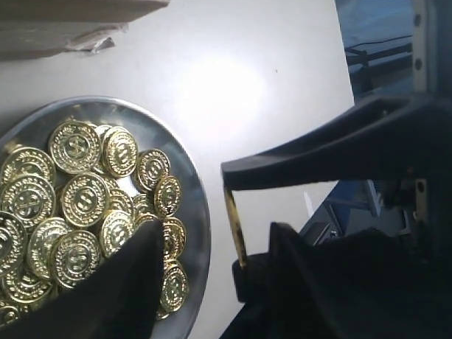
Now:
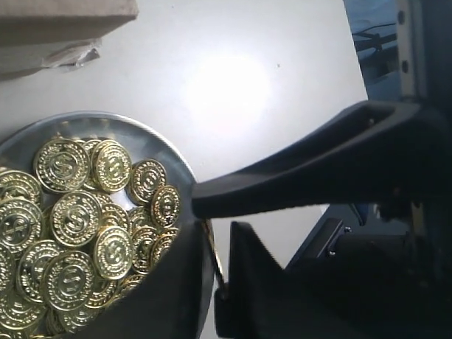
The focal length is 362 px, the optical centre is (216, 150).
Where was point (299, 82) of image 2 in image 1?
[294, 89]
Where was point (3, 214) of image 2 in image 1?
[18, 189]
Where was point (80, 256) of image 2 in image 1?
[87, 236]
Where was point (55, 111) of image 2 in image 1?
[71, 94]
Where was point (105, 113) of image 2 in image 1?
[117, 100]
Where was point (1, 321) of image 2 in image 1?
[10, 293]
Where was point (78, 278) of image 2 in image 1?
[84, 258]
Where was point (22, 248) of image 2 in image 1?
[34, 224]
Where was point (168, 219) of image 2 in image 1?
[169, 209]
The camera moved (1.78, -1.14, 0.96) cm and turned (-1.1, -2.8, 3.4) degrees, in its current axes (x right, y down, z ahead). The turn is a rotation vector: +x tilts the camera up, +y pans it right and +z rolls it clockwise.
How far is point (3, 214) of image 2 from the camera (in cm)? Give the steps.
Same point in image 1: (18, 189)
Lens distortion: small
Without the rotation = (18, 189) rotated by (1.1, 2.8, -3.4) degrees = (43, 192)
Shift in x = 43 - 3 = 40 px
Pixels from centre = 43 - 216 = -173 px
Depth = (focal length * move right - pixels from centre * move ahead) / shift = (362 * 1.78 - (-173) * 0.96) / 40 = (644.36 - (-166.08)) / 40 = 810.44 / 40 = 20.3 cm
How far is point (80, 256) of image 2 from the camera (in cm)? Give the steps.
Same point in image 1: (87, 236)
Lens distortion: small
Without the rotation = (87, 236) rotated by (1.1, 2.8, -3.4) degrees = (112, 234)
Shift in x = 112 - 80 = 32 px
Pixels from centre = 112 - 216 = -104 px
Depth = (focal length * move right - pixels from centre * move ahead) / shift = (362 * 1.78 - (-104) * 0.96) / 32 = (644.36 - (-99.84)) / 32 = 744.2 / 32 = 23.3 cm
